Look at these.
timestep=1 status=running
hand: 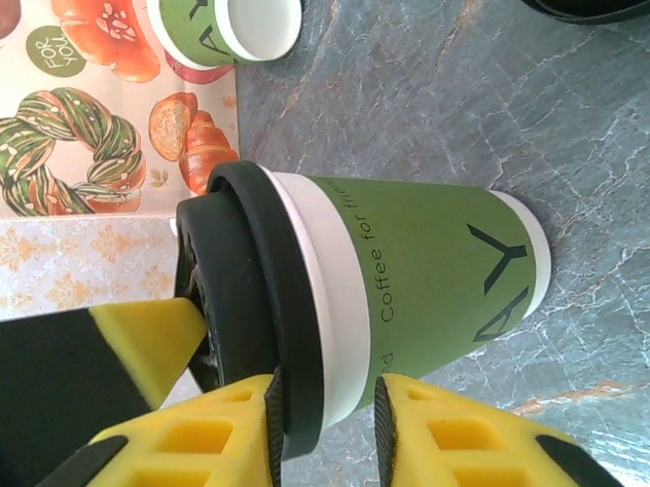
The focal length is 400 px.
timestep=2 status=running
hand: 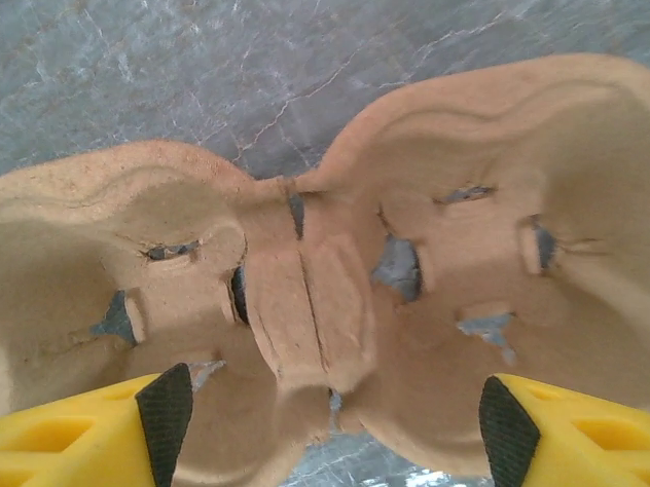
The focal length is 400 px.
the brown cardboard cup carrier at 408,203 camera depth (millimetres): 144
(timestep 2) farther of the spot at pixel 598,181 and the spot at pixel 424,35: spot at pixel 424,35
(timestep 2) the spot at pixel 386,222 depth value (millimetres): 144
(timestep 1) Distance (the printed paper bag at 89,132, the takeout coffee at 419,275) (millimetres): 326
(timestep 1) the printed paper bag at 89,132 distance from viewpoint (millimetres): 331
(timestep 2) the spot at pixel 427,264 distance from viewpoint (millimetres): 145
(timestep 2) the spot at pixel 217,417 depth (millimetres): 129
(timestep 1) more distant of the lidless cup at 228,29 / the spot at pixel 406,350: lidless cup at 228,29
